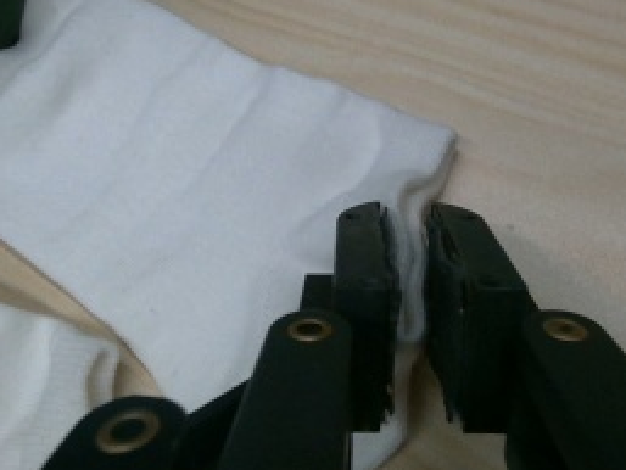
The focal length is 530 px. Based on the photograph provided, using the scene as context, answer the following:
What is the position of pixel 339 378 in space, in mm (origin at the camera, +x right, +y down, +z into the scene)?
(3, 16, 61)

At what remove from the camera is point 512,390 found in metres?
0.071

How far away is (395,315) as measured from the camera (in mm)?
80

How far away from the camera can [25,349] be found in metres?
0.134

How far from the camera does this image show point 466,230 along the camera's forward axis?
8.6 cm

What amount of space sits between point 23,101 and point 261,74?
0.080m

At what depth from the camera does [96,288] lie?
13.9 centimetres

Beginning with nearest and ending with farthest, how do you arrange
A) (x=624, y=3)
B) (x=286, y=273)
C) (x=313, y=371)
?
(x=313, y=371) → (x=286, y=273) → (x=624, y=3)

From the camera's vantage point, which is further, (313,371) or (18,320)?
(18,320)

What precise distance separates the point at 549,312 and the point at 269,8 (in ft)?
0.431

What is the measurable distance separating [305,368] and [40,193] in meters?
0.117

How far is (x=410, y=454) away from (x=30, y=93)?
15.3cm

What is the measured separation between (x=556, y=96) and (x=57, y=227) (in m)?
0.132

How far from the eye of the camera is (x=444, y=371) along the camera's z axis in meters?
0.080

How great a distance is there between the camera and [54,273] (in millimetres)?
146

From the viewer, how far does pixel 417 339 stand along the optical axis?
92 mm

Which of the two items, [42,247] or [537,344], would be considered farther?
[42,247]

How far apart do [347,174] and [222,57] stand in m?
0.064

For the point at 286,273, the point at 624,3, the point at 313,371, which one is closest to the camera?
the point at 313,371

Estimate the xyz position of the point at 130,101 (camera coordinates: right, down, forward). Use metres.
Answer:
(-0.054, -0.040, 0.161)

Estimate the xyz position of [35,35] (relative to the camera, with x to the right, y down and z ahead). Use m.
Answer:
(-0.090, -0.065, 0.177)

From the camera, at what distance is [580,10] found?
13.4cm

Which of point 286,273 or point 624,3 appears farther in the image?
point 624,3
